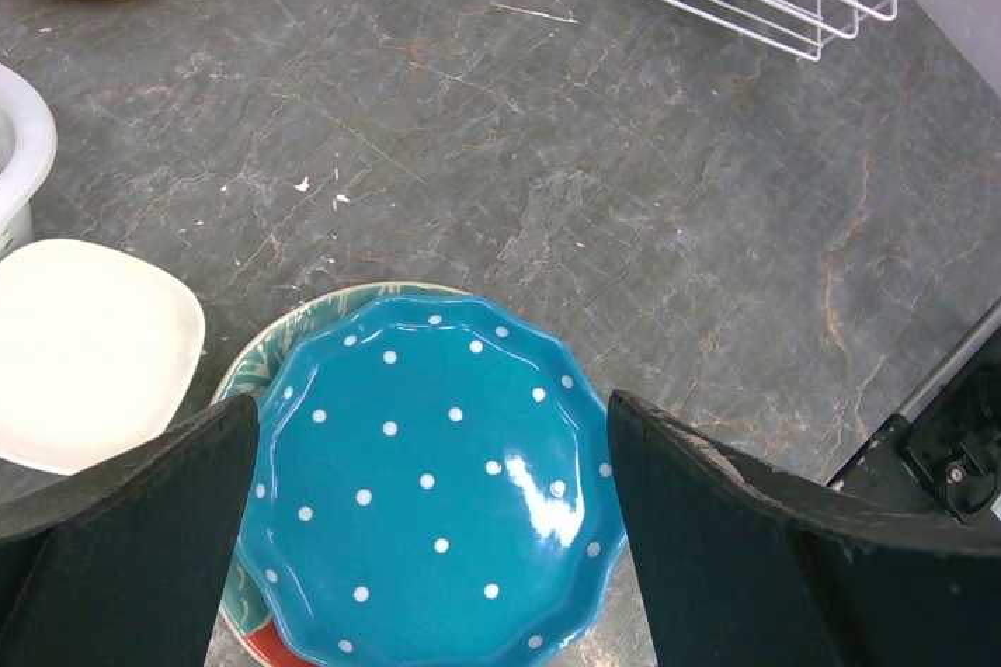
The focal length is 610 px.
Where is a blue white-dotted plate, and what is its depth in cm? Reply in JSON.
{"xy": [430, 537], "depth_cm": 30.3}
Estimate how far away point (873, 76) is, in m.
0.523
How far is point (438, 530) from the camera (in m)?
0.305
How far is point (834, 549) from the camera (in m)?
0.063
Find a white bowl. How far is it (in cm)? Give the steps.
Position in the image: (70, 350)
Edge pixels: (25, 465), (111, 250)
Size in the image = sqrt((111 - 25)^2 + (465 - 250)^2) = 232 px
Physical size ≈ 10.3 cm
Distance from the camera = focal length * physical size / size in the image = 610 * 10.3 / 232 = 27.1 cm
